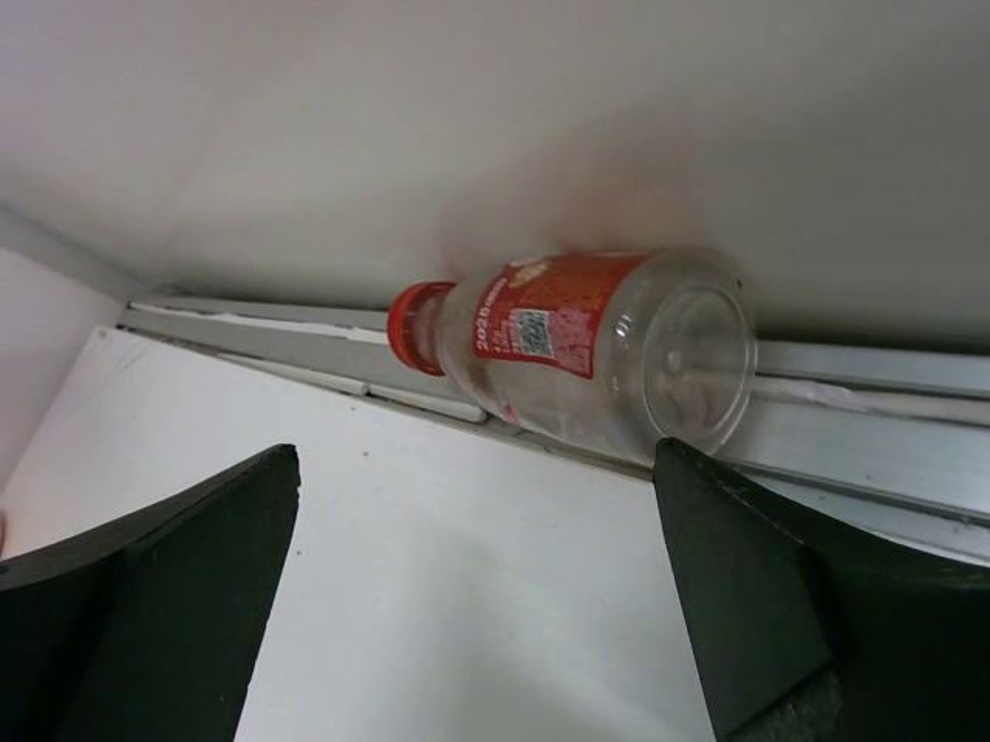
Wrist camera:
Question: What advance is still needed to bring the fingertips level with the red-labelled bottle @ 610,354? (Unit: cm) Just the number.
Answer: 1.5

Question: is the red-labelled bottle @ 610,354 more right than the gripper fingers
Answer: yep

